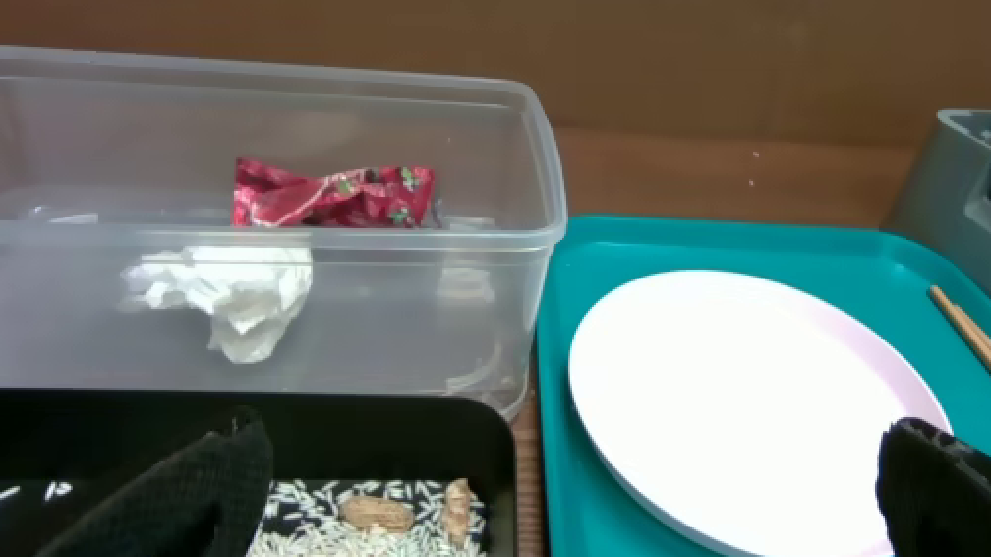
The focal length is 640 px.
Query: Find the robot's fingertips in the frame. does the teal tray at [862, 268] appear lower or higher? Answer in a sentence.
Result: The teal tray at [862, 268] is higher in the frame.
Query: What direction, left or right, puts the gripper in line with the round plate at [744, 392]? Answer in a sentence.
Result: From the hand's current position, the round plate at [744, 392] is to the right.
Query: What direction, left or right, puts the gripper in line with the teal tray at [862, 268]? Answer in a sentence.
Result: From the hand's current position, the teal tray at [862, 268] is to the right.
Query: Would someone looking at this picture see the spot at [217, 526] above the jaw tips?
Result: No.
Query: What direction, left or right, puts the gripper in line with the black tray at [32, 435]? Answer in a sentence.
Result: From the hand's current position, the black tray at [32, 435] is to the left.
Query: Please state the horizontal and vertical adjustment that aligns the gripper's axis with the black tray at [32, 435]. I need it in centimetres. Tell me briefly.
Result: The gripper should go 20.5 centimetres left and 10.7 centimetres down.
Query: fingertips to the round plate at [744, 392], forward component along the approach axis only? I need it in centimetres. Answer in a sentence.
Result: Moving straight along its axis, the tool tip reaches the level of the round plate at [744, 392] after 18.8 centimetres.
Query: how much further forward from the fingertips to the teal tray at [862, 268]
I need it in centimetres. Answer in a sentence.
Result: Counting only the direction the gripper points, the teal tray at [862, 268] is ahead of the jaw tips by 32.9 centimetres.
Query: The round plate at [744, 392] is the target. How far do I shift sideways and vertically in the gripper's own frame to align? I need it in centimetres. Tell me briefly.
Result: Go 8.7 centimetres right and 15.5 centimetres down.
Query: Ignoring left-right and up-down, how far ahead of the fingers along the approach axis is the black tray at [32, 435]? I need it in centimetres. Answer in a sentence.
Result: In the pointing direction, the distance still to close between the jaws and the black tray at [32, 435] is 10.7 centimetres.
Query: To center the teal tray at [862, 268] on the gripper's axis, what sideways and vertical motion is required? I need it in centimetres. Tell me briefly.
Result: Move 20.7 centimetres right and 16.4 centimetres down.
